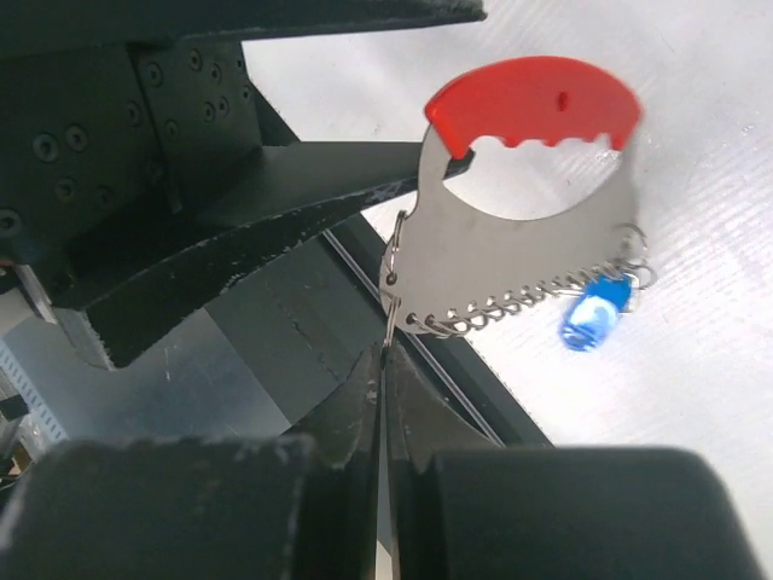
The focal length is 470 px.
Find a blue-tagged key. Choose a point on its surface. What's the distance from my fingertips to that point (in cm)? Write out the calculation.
Where the fingertips would meet: pixel (383, 352), depth ≈ 14.9 cm
Blue-tagged key: pixel (594, 314), depth ≈ 23.8 cm
Forward = object depth - fingertip depth = 23.8 - 14.9 = 8.9 cm
Right of the fingertips ≈ 10.6 cm
Down from the fingertips ≈ -0.8 cm
Total distance = sqrt(forward^2 + right^2 + down^2) = sqrt(8.9^2 + 10.6^2 + (-0.8)^2) = 13.9 cm
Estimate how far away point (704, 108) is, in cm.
20.7
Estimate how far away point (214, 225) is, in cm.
12.7
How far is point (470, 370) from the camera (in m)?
0.296
